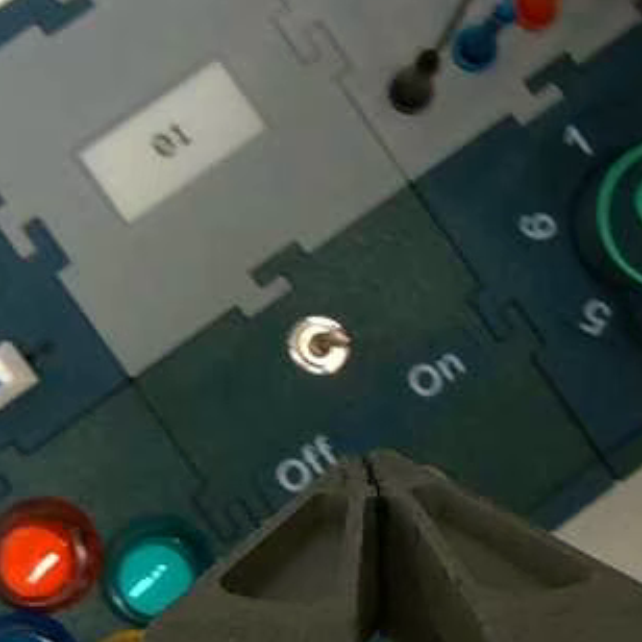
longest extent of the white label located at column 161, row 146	1.9 inches.
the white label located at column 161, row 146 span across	1.0 inches.
